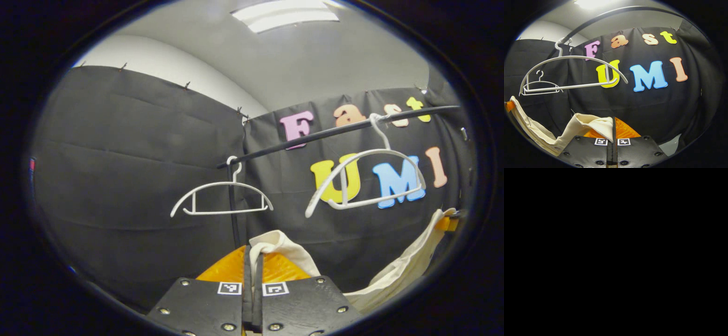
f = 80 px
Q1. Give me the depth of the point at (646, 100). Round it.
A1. ~62 centimetres

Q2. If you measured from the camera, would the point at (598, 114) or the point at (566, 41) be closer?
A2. The point at (566, 41)

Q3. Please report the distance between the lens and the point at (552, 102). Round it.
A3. ~63 centimetres

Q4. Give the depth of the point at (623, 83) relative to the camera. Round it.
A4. ~70 centimetres

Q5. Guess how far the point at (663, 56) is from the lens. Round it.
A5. ~61 centimetres

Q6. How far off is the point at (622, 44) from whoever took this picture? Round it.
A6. ~79 centimetres

